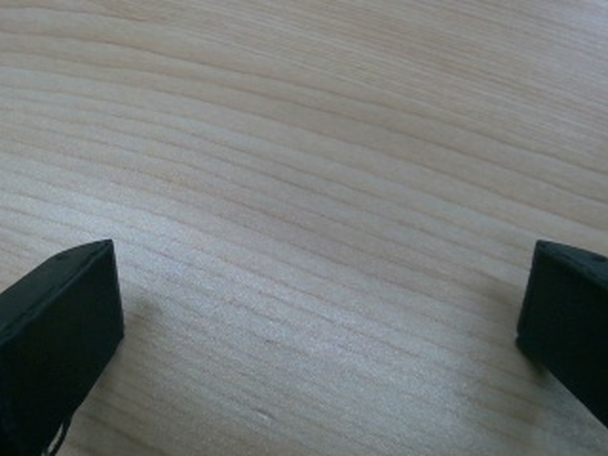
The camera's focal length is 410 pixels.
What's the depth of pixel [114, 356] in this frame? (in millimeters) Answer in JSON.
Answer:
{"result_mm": 92}
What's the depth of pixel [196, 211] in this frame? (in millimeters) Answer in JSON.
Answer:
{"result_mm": 110}
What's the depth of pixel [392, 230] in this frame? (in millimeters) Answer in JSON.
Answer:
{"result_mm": 110}
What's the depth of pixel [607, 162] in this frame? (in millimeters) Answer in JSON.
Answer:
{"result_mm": 122}
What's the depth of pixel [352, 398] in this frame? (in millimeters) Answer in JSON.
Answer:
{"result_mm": 91}
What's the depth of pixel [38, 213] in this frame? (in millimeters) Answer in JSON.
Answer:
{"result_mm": 108}
